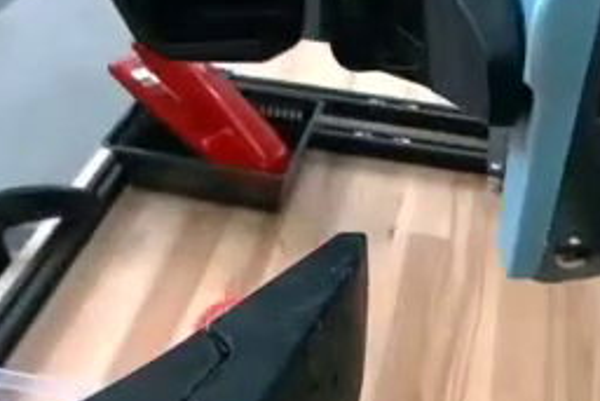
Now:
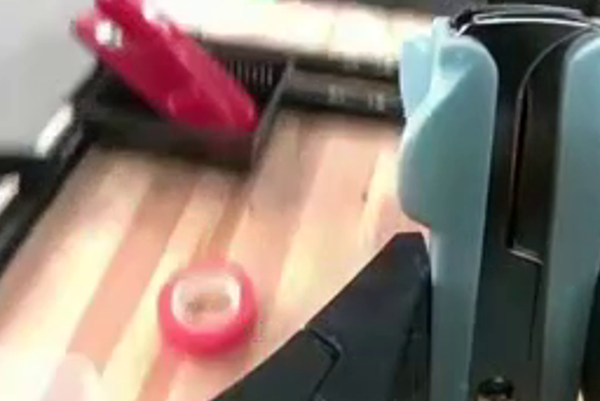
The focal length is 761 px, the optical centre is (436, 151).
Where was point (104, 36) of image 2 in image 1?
[140, 76]
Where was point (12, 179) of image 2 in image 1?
[53, 218]
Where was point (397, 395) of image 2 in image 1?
on the gripper
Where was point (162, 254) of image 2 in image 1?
[197, 288]
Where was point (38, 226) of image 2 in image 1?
[77, 262]
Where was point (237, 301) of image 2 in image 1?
hidden
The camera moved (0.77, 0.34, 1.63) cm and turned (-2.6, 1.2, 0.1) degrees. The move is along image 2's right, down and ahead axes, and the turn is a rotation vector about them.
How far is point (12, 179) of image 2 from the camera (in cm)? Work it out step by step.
In image 1: (53, 218)
Lens distortion: small
Corrected for the turn = (53, 218) rotated by (2.6, -1.2, -0.1) degrees = (34, 185)
Disparity in x = 34 - 12 = 22 px
Pixels from centre = 34 - 436 = -402 px
Depth = (focal length · move right - pixels from centre · move ahead) / disparity = (761 · 0.77 - (-402) · 1.63) / 22 = (585.97 - (-655.26)) / 22 = 1241.23 / 22 = 56.4 cm
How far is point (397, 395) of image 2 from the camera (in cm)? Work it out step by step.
In image 1: it moves with the camera, so can't triangulate
Estimated depth ≈ 6.6 cm
